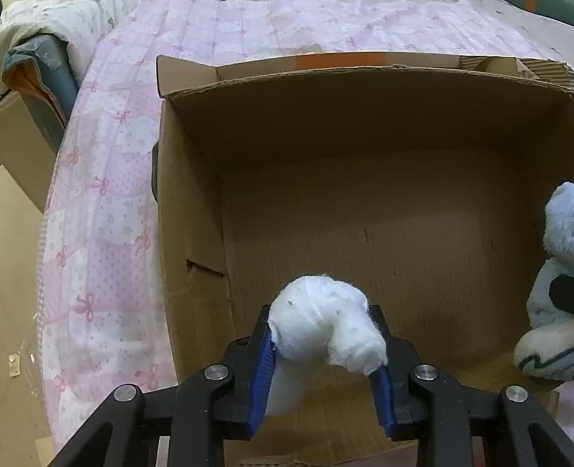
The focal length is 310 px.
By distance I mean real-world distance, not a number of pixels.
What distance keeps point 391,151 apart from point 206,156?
144 millimetres

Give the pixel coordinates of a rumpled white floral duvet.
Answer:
(67,10)

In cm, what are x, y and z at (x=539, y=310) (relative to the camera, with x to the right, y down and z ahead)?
(13.6, 4.3, 12.4)

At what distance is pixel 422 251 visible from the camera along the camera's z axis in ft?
0.721

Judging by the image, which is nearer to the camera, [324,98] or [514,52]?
[324,98]

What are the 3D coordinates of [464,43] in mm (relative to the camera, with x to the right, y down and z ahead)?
(363, -407, 486)

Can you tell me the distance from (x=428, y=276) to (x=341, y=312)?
0.490 ft

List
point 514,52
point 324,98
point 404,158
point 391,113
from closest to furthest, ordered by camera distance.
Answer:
point 324,98 < point 391,113 < point 404,158 < point 514,52

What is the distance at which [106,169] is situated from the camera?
0.305m

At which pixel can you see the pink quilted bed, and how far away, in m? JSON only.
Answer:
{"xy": [122, 202], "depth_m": 0.296}

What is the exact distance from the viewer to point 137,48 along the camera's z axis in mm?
429

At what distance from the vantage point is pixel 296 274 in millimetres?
222

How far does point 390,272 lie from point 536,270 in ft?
0.470

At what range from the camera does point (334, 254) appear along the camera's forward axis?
224mm

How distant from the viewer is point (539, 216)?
0.207 m

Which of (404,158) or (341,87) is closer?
(341,87)

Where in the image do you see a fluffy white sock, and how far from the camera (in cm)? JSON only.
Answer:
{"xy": [323, 322], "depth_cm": 9.6}

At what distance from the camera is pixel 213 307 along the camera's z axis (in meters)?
0.177

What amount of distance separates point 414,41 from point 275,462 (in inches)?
25.65

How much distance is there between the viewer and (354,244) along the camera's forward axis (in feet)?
0.737

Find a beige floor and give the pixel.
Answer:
[6, 266]
